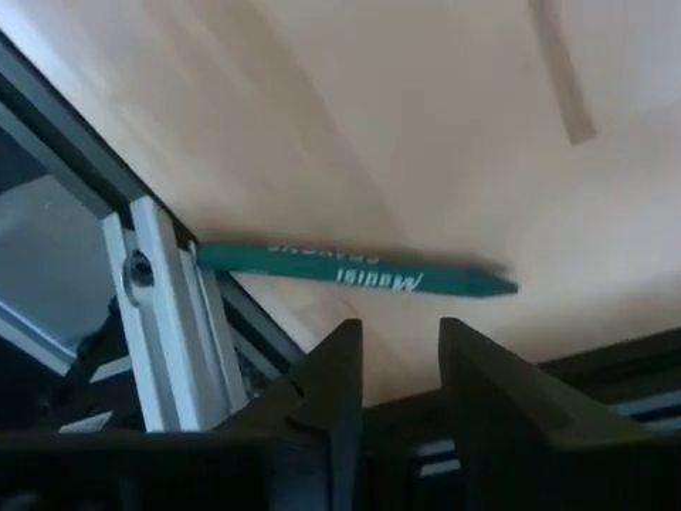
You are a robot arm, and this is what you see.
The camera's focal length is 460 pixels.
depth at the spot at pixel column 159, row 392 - 11 centimeters
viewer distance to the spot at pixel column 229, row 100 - 11 centimeters
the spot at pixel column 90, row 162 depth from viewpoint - 12 centimeters
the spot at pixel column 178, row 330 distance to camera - 12 centimeters
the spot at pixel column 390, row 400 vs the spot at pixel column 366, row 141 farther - The spot at pixel column 390, row 400
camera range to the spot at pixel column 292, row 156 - 11 centimeters
